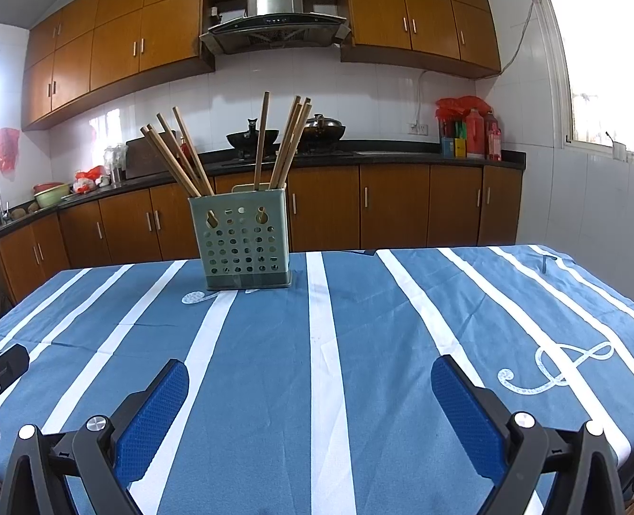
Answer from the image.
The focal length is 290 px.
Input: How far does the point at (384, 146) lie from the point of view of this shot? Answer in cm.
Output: I'd estimate 198.7 centimetres.
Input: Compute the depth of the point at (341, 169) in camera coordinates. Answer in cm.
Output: 148.1 centimetres or so.
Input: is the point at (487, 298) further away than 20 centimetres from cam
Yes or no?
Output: Yes
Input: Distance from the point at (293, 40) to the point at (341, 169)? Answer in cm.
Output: 102.9 centimetres or so.
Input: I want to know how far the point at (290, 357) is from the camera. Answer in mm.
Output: Somewhere near 280 millimetres.
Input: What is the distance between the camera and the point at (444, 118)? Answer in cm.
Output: Depth: 184.0 centimetres.
